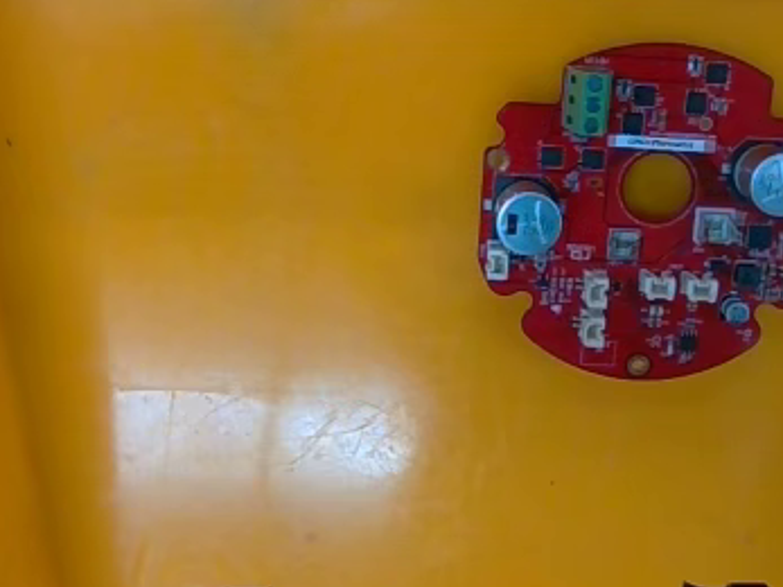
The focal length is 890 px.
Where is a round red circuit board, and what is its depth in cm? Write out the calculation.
Location: (648, 208)
Edges: (653, 44), (653, 375)
Apparent size = 375 - 44 = 331 px
Physical size ≈ 8.9 cm
Depth = focal length × physical size / apparent size = 890 × 8.9 / 331 = 23.9 cm
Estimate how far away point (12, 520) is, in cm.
26.5
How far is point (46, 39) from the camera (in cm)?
22.1
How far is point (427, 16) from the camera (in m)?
0.221
